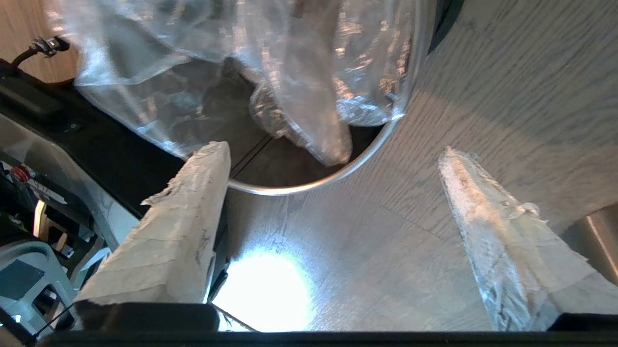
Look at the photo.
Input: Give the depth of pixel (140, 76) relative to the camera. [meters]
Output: 0.191m
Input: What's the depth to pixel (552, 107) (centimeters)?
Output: 40.8cm
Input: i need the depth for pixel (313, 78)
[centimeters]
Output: 16.8cm
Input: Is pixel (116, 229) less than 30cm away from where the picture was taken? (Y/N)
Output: N
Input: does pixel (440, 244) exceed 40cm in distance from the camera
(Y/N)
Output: Y
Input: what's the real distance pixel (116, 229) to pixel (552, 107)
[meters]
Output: 0.626m
